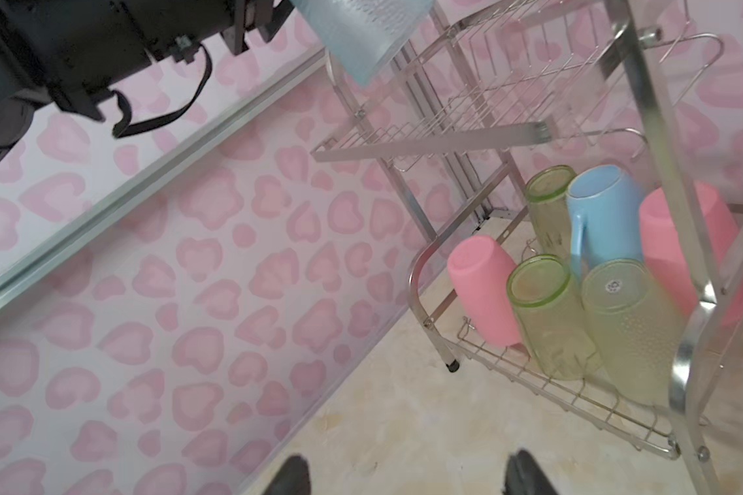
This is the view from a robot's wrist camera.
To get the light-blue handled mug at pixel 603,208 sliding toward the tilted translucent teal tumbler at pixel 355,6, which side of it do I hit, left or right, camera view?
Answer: Right.
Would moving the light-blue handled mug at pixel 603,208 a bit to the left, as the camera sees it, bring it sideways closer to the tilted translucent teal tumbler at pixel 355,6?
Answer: Yes.
